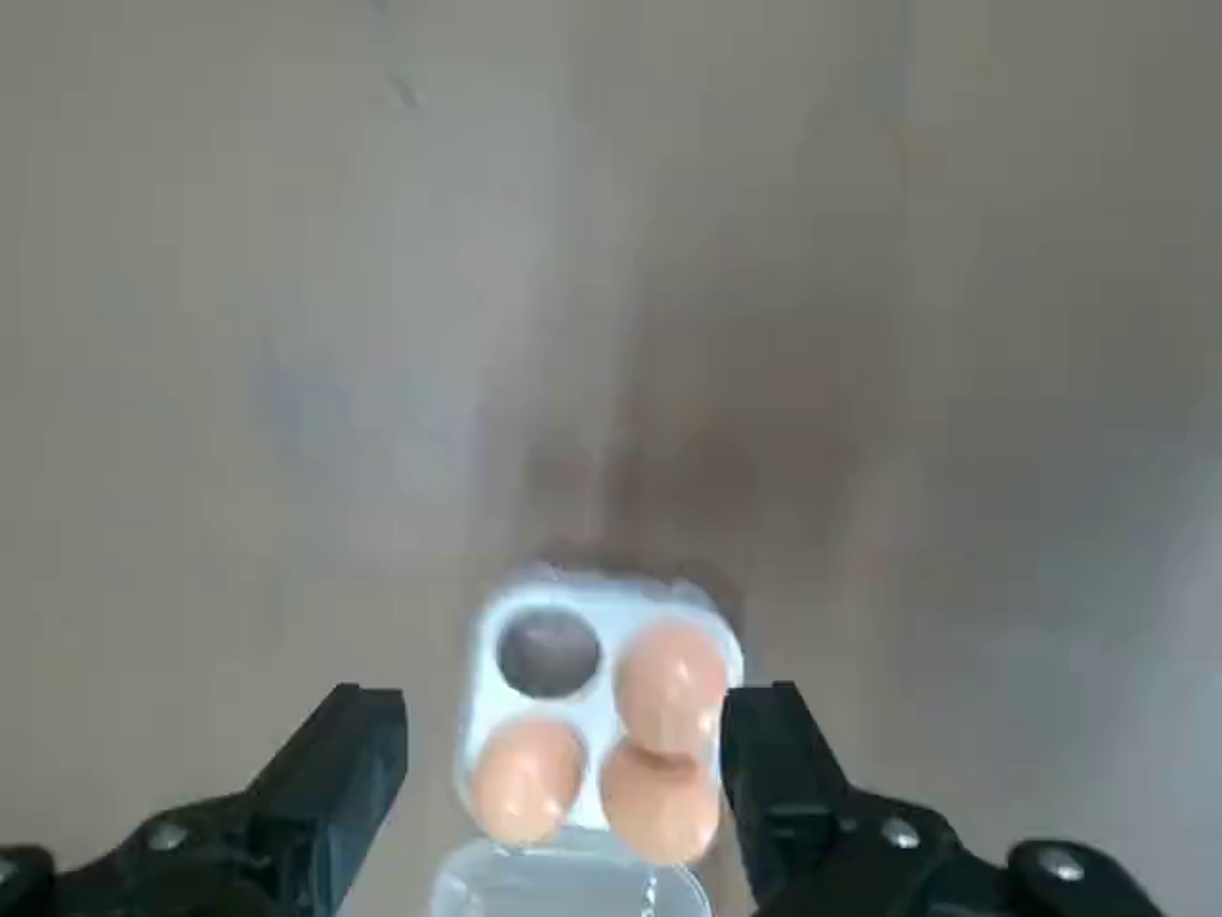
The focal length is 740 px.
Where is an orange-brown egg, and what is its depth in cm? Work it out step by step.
Location: (673, 667)
Opposite edges: (671, 623), (671, 755)
Apparent size = 755 − 623 = 132 px
Actual size ≈ 4.6 cm
Distance = focal length × actual size / apparent size = 740 × 4.6 / 132 = 25.8 cm
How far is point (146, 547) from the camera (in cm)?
28.8
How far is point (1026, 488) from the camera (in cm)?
30.1
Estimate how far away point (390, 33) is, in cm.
26.2
